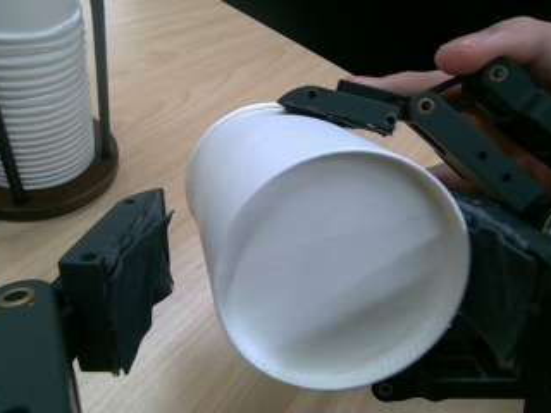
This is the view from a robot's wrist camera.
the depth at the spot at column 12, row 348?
61 mm
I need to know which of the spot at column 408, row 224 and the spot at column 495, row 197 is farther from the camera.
the spot at column 495, row 197
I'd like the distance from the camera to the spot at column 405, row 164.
64 mm
